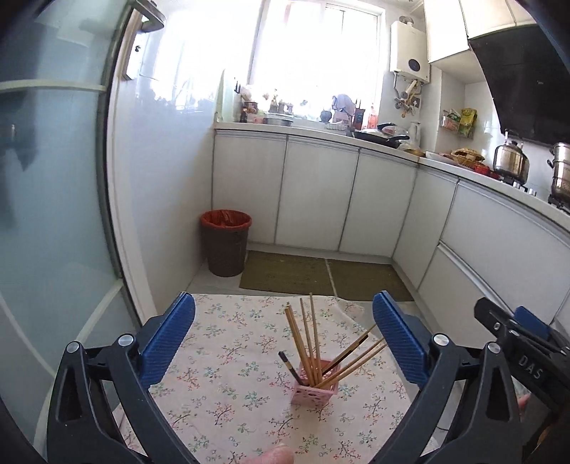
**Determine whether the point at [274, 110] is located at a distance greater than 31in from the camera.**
yes

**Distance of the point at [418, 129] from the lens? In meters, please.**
1.374m

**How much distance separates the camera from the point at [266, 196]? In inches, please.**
48.8in

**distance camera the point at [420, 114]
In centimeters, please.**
141.1cm

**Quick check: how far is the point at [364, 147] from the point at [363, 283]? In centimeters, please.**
78.4cm

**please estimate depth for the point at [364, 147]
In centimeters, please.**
110.4cm

